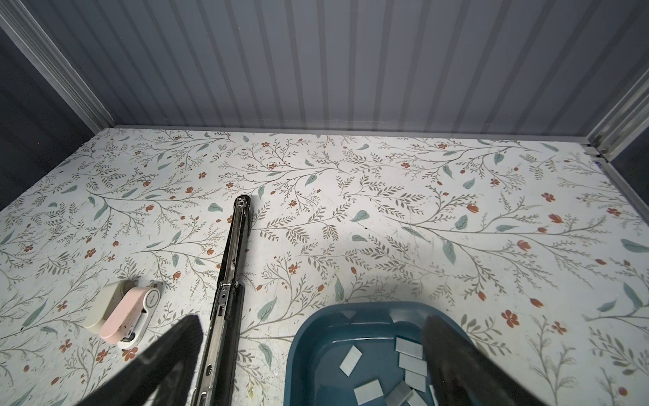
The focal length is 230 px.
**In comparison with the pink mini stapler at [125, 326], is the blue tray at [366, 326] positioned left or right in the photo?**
right

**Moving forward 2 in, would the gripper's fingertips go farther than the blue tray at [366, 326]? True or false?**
False

